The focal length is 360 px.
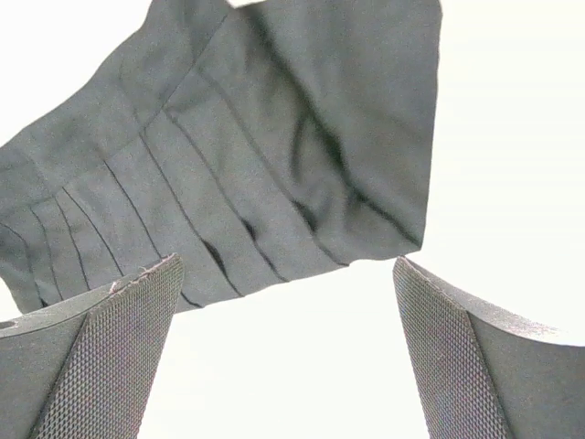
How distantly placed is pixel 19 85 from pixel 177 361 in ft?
0.98

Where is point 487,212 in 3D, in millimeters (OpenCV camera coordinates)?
(123, -3, 235)

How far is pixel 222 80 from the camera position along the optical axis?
0.25m

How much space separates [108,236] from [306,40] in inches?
10.00

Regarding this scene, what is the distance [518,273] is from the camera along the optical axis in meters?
0.24

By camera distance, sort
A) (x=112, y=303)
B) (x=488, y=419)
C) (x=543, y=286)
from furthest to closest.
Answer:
(x=543, y=286)
(x=112, y=303)
(x=488, y=419)

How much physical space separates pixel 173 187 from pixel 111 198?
6.9cm

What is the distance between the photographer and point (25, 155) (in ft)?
1.07

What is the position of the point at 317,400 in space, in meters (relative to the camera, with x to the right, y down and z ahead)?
(0.017, 0.180, 0.350)

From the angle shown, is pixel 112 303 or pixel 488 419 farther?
pixel 112 303

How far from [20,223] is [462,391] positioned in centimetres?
43.2

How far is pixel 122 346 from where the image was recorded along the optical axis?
0.10 metres

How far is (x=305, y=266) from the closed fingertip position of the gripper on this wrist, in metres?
0.14

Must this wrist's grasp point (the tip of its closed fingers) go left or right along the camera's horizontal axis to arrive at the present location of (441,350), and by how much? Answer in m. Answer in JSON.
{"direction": "right", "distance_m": 0.045}

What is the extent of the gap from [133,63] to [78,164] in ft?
0.37

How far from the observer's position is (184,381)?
39.7 cm

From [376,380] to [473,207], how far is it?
0.18 m

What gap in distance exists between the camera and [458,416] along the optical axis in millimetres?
90

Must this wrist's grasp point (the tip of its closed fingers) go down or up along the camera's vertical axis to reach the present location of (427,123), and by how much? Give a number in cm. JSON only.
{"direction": "up", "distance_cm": 7.7}

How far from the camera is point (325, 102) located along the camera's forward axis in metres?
0.23

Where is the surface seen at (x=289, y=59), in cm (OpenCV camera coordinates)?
(-0.7, -10.0, 22.8)

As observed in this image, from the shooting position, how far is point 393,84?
8.60 inches

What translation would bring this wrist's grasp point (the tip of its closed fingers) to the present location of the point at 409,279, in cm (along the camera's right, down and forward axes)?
(4.6, 0.4, -1.7)

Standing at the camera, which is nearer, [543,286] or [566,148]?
[566,148]

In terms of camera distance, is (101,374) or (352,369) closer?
(101,374)

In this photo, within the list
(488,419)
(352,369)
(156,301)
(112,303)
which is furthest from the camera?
(352,369)

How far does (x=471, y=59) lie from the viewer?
0.664 ft
